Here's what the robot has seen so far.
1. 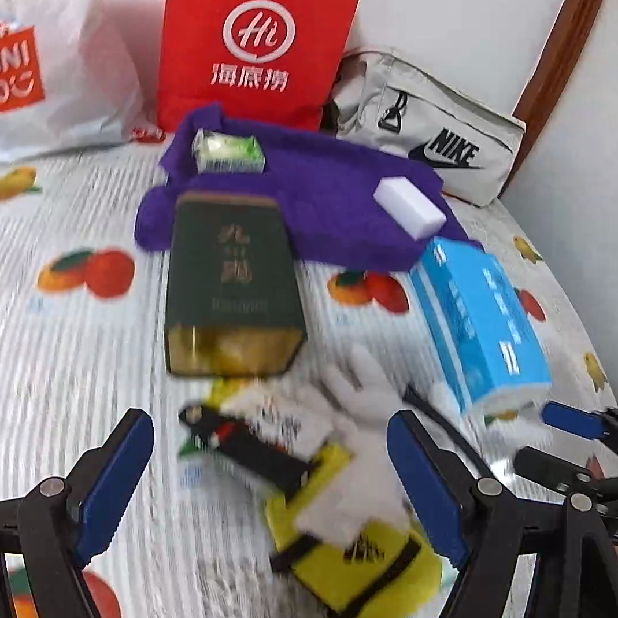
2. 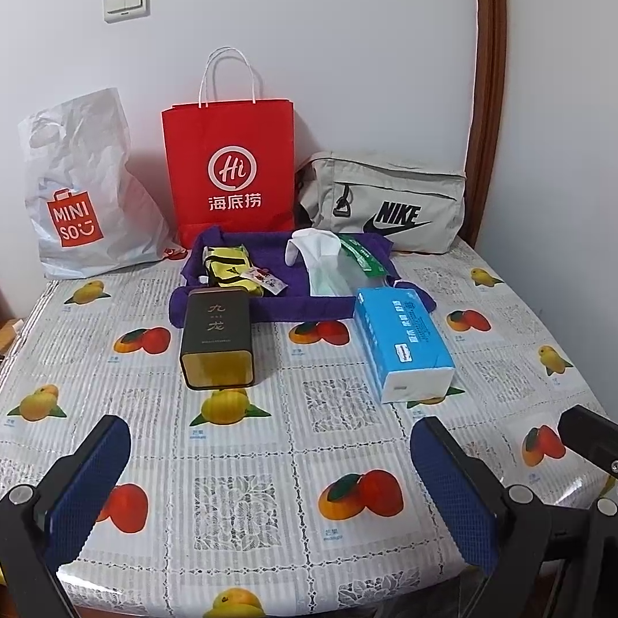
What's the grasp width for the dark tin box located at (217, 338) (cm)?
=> About 7.8 cm
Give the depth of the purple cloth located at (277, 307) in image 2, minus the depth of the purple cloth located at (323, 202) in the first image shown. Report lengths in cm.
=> 11.5 cm
